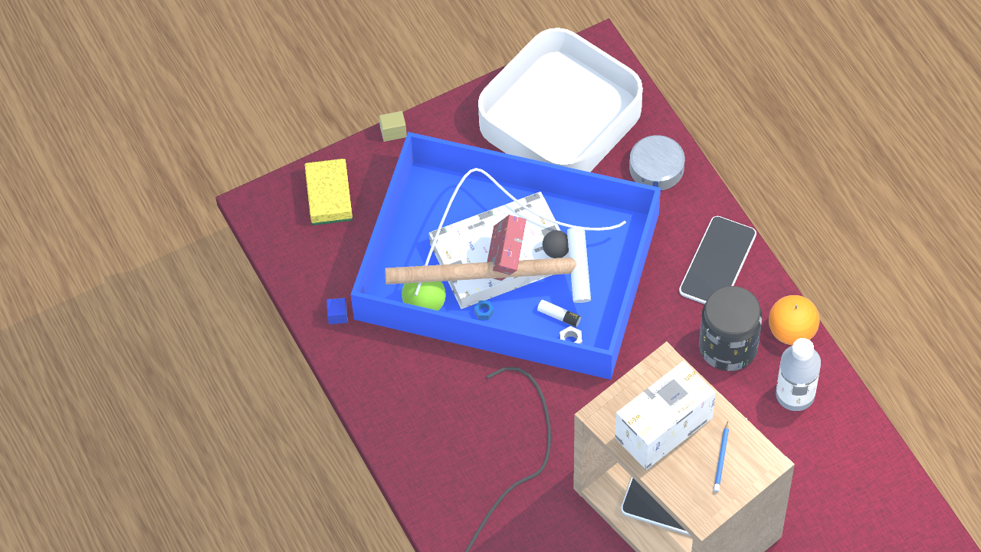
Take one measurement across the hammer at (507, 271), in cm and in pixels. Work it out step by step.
True size: about 30.2 cm
Endpoints: (385, 282), (587, 264)
Size in pixels = sqrt((587 - 385)^2 + (282 - 264)^2) = 203 px
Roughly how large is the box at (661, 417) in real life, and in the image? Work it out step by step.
True size: about 13.9 cm
Endpoints: (624, 446), (705, 383)
Size in pixels = sqrt((705 - 624)^2 + (446 - 383)^2) = 103 px
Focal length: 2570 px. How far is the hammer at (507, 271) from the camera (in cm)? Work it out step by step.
Depth = focal length * true size / size in pixels = 2570 * 30.2 / 203 = 382.3 cm
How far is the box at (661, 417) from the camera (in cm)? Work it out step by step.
Depth = focal length * true size / size in pixels = 2570 * 13.9 / 103 = 346.8 cm
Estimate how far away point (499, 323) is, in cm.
386.3
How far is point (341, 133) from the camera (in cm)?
482.7
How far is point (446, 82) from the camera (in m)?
4.880
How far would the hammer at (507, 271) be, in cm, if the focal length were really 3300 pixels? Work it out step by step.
Depth = focal length * true size / size in pixels = 3300 * 30.2 / 203 = 490.9 cm
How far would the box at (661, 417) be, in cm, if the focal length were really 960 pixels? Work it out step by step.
Depth = focal length * true size / size in pixels = 960 * 13.9 / 103 = 129.6 cm
